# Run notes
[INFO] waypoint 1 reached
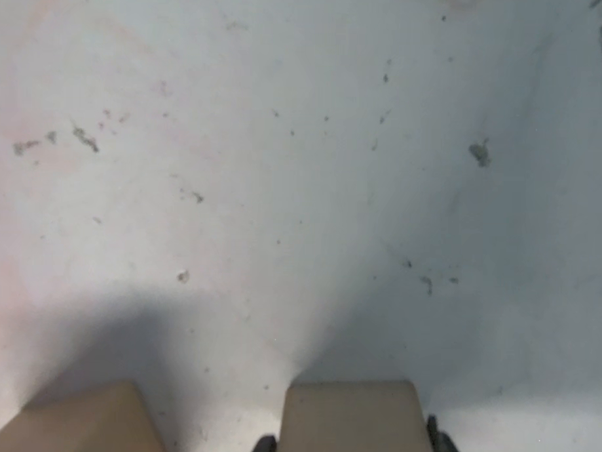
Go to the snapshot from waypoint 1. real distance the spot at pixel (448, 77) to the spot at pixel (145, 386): 9.3 cm
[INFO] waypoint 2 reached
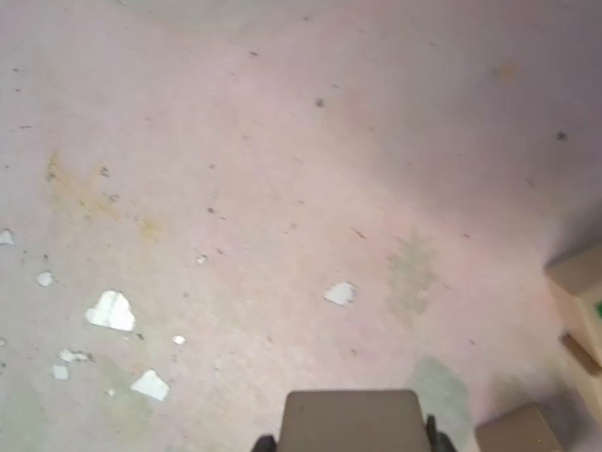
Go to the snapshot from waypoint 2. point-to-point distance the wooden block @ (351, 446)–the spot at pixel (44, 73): 17.7 cm
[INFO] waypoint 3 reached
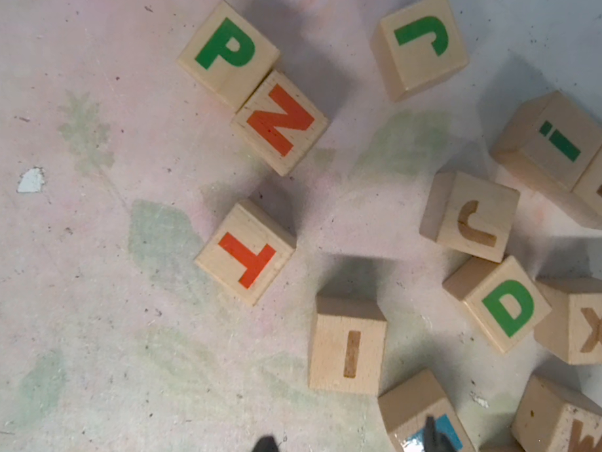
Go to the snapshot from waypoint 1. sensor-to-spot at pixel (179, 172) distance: 9.5 cm
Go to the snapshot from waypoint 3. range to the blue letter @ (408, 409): 19.3 cm
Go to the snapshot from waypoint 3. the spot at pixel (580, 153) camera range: 17.4 cm
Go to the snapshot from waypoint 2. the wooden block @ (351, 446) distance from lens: 8.4 cm
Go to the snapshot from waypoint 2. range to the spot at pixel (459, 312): 18.1 cm
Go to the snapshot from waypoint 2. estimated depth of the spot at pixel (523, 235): 17.1 cm
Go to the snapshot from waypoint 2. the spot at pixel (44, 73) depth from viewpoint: 18.4 cm
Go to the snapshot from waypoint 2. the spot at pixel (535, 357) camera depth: 18.0 cm
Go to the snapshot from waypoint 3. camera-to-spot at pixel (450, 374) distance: 21.4 cm
